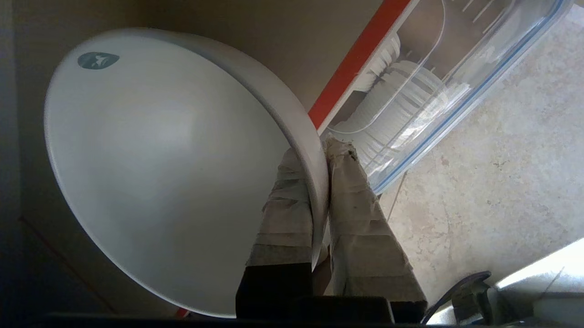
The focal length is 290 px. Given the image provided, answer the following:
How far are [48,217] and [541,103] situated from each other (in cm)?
75.6

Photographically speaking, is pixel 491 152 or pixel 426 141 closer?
pixel 426 141

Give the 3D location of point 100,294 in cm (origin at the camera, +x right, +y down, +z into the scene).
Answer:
(-24.8, 16.6, 37.1)

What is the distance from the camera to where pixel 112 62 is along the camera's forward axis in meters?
0.122

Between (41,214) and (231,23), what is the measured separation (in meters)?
0.370

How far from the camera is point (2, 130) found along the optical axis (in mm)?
295

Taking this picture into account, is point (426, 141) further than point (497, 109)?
No

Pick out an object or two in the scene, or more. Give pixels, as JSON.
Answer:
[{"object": "dish", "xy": [159, 159]}]

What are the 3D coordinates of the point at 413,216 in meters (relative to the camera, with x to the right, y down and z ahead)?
(0.274, 0.118, 0.672)

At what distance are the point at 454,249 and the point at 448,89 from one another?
0.485m

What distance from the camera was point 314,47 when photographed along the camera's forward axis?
0.146 metres

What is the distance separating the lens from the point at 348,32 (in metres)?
0.137

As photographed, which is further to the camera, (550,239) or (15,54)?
(550,239)

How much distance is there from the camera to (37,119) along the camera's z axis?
0.929ft

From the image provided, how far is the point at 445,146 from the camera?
0.590m

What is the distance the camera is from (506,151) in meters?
0.542

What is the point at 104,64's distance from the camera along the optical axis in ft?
0.397

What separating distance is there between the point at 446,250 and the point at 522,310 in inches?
7.48
